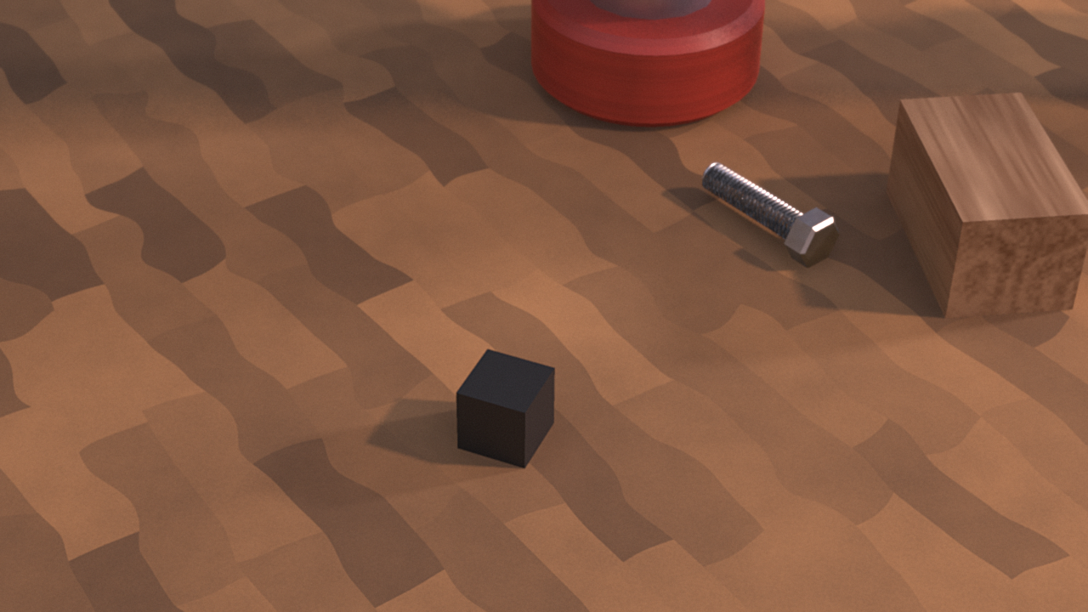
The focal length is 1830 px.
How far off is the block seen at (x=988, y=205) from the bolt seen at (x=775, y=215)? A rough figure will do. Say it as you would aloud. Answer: seven centimetres
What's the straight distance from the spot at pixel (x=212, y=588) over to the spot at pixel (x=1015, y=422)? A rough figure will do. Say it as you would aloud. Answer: twenty-three centimetres
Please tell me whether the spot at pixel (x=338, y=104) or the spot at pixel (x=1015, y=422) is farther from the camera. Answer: the spot at pixel (x=338, y=104)
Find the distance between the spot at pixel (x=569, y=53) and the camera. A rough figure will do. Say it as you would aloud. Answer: sixty-three centimetres
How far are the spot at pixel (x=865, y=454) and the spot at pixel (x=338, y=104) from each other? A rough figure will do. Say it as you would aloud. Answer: twenty-four centimetres
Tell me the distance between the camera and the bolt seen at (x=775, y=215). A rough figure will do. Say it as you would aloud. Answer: fifty-eight centimetres
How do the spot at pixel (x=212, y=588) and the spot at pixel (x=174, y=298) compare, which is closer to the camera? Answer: the spot at pixel (x=212, y=588)
